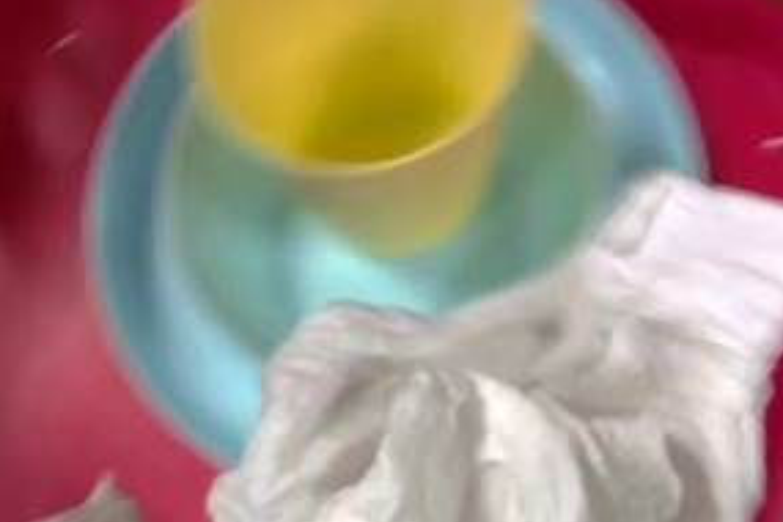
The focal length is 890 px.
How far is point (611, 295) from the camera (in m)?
0.145
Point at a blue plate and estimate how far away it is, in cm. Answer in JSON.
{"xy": [212, 262], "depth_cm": 27.9}
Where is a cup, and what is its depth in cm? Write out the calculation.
Position in the image: (361, 1)
Edges: (196, 81), (515, 81)
Span in pixels = 515 − 196 = 319 px
True span ≈ 7.1 cm
Distance from the camera = focal length × true span / span in pixels = 890 × 7.1 / 319 = 19.8 cm
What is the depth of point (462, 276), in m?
0.280
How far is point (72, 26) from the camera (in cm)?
30.9
